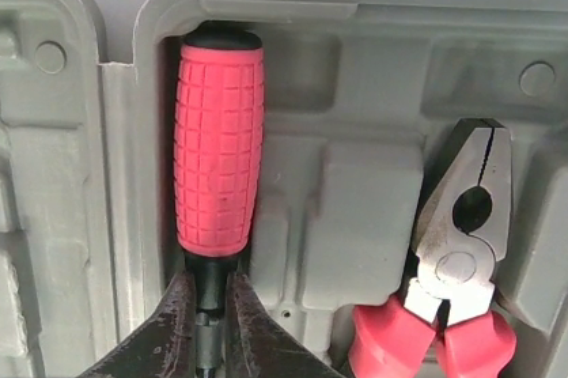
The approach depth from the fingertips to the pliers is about 0.6cm.
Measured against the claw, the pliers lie right.
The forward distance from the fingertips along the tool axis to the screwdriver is 1.7cm.
